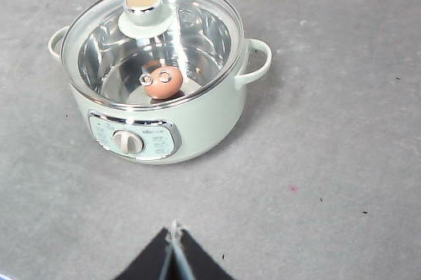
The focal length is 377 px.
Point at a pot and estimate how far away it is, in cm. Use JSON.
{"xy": [187, 134], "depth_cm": 47.3}
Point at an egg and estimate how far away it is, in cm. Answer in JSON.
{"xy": [169, 80], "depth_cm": 52.9}
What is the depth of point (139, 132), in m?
0.456
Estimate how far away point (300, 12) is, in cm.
68.1
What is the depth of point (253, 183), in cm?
51.2
